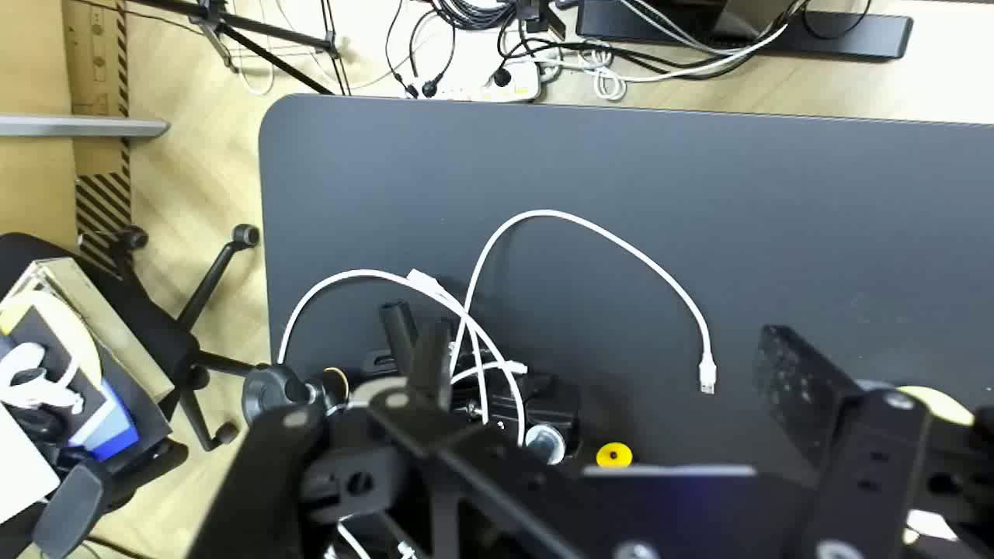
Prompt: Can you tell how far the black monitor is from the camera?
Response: Around 1074 mm.

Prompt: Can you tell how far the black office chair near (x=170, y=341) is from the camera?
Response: Around 1223 mm.

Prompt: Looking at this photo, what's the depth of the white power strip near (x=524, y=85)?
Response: Around 1276 mm.

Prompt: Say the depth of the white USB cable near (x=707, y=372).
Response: Around 528 mm.

